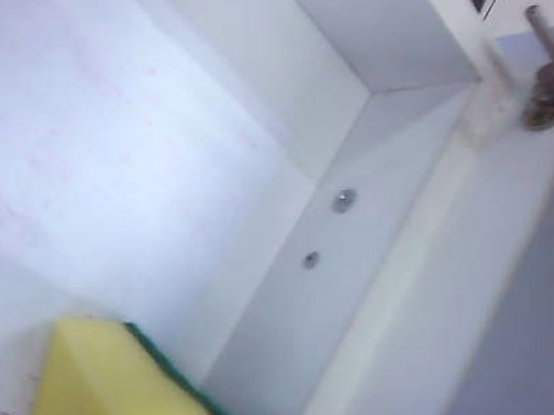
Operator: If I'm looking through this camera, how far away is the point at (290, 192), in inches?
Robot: Roughly 11.6 in
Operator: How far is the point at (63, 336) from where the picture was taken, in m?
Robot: Roughly 0.215 m
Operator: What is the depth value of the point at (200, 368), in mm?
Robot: Roughly 273 mm
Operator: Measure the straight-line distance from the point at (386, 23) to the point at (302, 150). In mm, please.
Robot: Roughly 66 mm
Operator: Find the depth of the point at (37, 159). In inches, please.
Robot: Roughly 8.8 in
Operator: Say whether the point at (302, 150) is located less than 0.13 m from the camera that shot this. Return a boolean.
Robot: False
